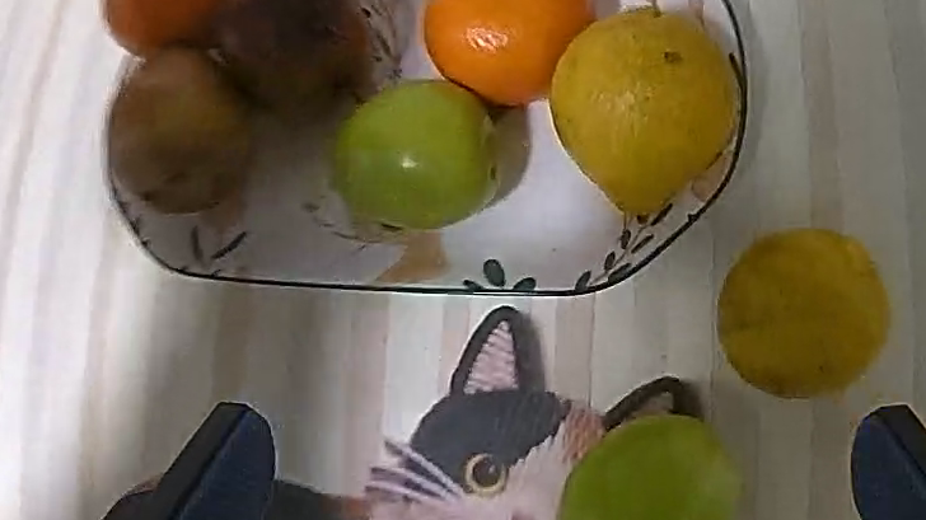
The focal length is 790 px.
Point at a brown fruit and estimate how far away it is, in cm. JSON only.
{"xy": [179, 130], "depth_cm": 26.7}
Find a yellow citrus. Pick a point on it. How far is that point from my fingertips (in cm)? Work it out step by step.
Where the fingertips would meet: pixel (567, 416), depth ≈ 12.9 cm
Yellow citrus: pixel (646, 106), depth ≈ 24.1 cm
Forward = object depth - fingertip depth = 24.1 - 12.9 = 11.2 cm
Right of the fingertips ≈ 2.5 cm
Down from the fingertips ≈ -6.5 cm
Total distance = √(forward² + right² + down²) = √(11.2² + 2.5² + (-6.5)²) = 13.2 cm
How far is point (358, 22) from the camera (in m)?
0.287
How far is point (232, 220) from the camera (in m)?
0.315
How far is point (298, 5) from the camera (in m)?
0.272
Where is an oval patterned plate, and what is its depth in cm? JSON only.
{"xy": [258, 268], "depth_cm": 29.3}
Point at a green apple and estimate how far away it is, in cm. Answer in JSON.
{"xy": [646, 505], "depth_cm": 22.7}
